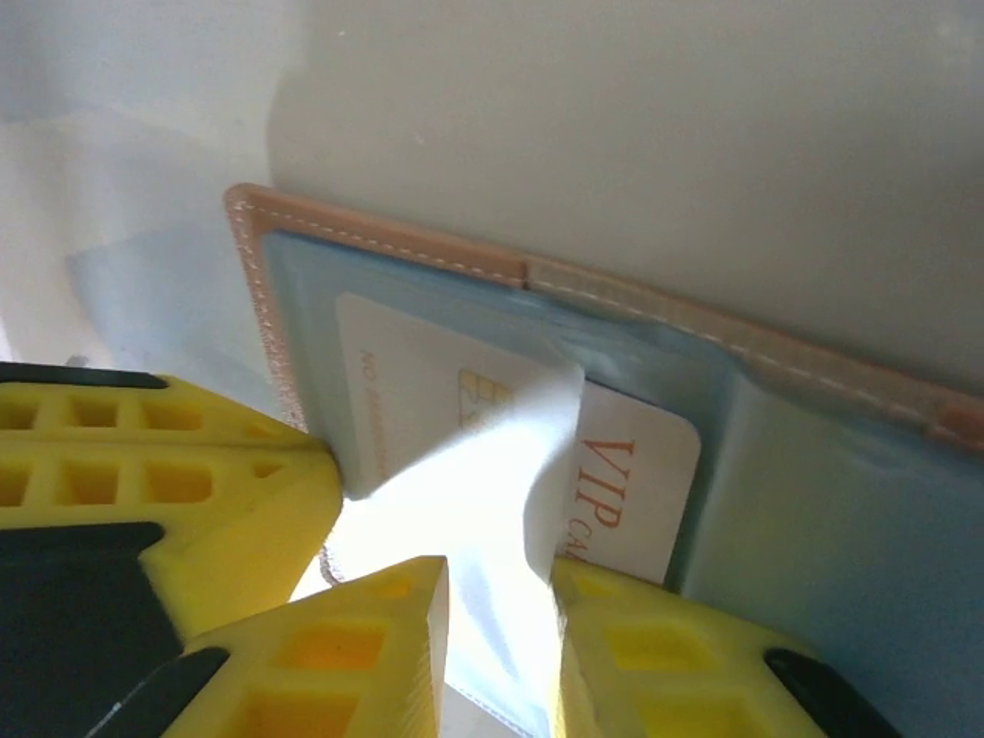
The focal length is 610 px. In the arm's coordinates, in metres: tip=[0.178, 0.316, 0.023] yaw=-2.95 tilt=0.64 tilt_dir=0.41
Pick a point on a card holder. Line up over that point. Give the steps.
Card holder: at (832, 529)
Going straight down, the gripper lands at: (514, 565)
Offset right in the image ≈ 0.037 m
Offset up in the image ≈ 0.033 m
Image right, in the arm's axes = (cos(yaw), sin(yaw)) = (cos(-2.95), sin(-2.95)) = (-0.982, -0.190)
Image up, in the arm's axes = (-sin(yaw), cos(yaw)) = (0.190, -0.982)
Move = offset right × image right + offset up × image up = 0.037 × (-0.982, -0.190) + 0.033 × (0.190, -0.982) = (-0.030, -0.039) m
New position = tip + move = (0.178, 0.316) + (-0.030, -0.039) = (0.148, 0.277) m
Length of the move = √((-0.030)² + (-0.039)²) = 0.049 m
Lined up before the move (within 0.02 m)? 0.049 ≥ 0.02, so no
